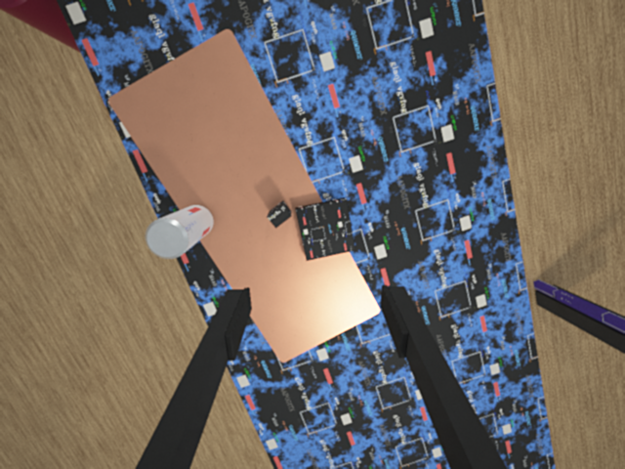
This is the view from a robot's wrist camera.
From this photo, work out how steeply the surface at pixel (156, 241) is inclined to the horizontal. 0 degrees
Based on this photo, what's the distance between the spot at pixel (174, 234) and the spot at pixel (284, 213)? 15.5 cm
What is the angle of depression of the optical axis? 76 degrees
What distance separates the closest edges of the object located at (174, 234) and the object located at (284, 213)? 9.4 cm
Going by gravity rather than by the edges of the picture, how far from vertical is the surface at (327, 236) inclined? 90 degrees
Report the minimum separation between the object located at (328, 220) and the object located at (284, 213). 0.7 cm
